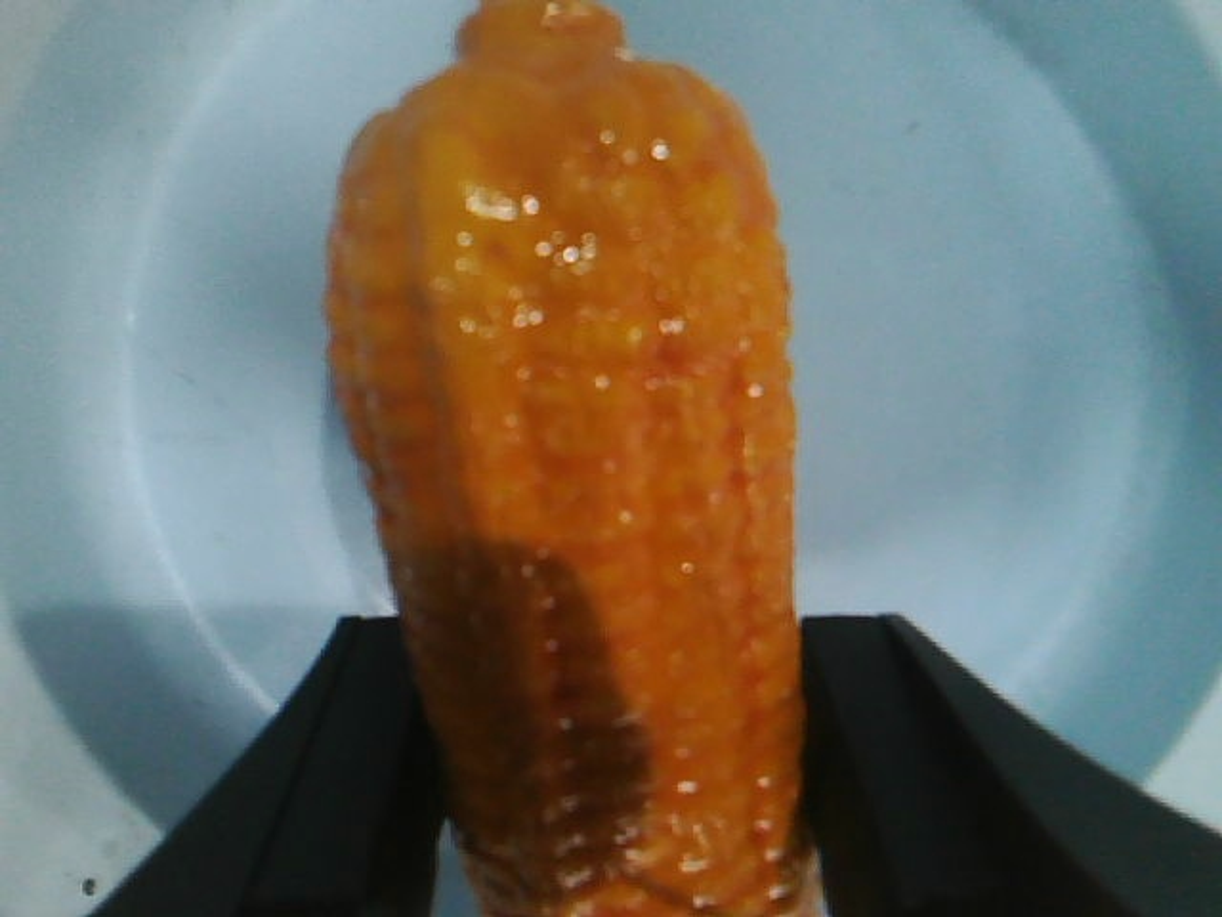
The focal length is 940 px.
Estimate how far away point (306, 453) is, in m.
0.142
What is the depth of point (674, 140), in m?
0.077
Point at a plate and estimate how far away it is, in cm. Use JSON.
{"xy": [995, 285], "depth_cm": 13.9}
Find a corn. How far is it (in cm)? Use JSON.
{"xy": [571, 383], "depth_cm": 7.6}
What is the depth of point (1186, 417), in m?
0.141
